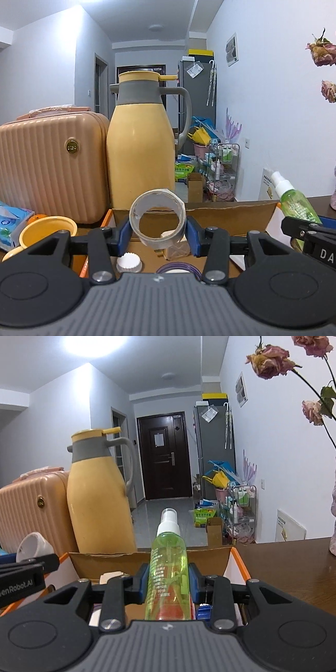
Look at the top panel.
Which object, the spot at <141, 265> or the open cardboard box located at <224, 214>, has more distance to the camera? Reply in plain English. Of the two, the spot at <141, 265> and the open cardboard box located at <224, 214>, the farther is the open cardboard box located at <224, 214>.
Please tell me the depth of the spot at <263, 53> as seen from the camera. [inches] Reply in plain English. The spot at <263, 53> appears at a camera distance of 46.8 inches.
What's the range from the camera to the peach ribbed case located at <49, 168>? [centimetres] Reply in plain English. The range from the camera to the peach ribbed case located at <49, 168> is 32.7 centimetres.
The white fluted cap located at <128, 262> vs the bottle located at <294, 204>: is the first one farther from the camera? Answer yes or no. yes
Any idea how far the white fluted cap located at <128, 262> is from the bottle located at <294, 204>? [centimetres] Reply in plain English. The straight-line distance between the white fluted cap located at <128, 262> and the bottle located at <294, 204> is 23.8 centimetres.
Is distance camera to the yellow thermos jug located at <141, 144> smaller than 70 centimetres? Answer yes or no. yes
